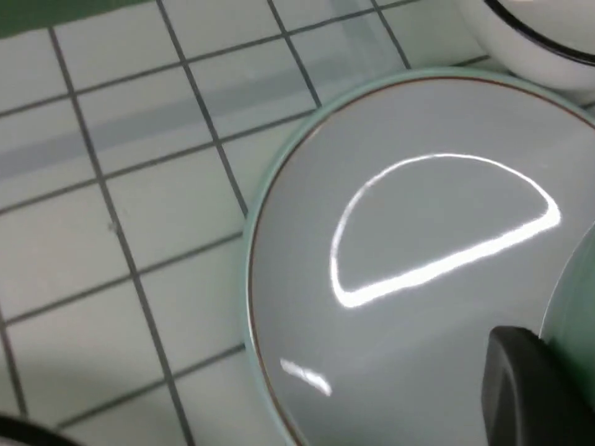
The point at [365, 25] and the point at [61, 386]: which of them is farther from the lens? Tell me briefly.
The point at [365, 25], it's more distant.
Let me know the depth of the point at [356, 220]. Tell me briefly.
Around 20.2 centimeters.
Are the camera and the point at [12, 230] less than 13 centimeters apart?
No
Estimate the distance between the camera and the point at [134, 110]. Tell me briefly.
21.7 centimeters or so.
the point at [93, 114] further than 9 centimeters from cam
Yes
